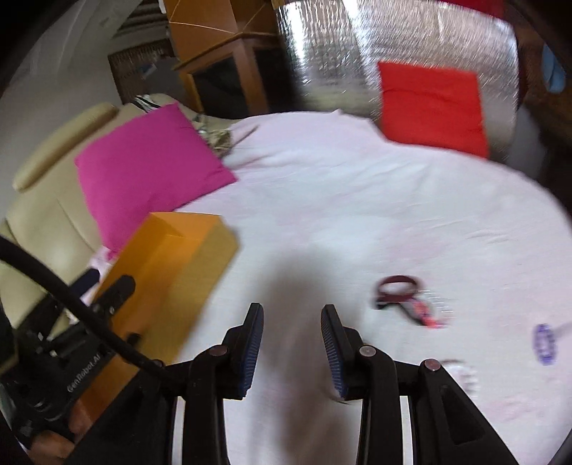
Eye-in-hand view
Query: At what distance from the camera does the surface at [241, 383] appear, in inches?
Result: Approximately 3 inches.
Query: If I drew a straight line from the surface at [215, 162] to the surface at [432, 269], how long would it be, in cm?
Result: Just about 53 centimetres.
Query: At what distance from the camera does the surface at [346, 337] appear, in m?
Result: Estimated at 0.09 metres.
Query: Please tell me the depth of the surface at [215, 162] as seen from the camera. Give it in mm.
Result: Close to 512 millimetres.
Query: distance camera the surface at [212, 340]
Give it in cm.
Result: Maybe 23 centimetres.
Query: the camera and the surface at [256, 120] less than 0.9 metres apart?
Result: Yes.
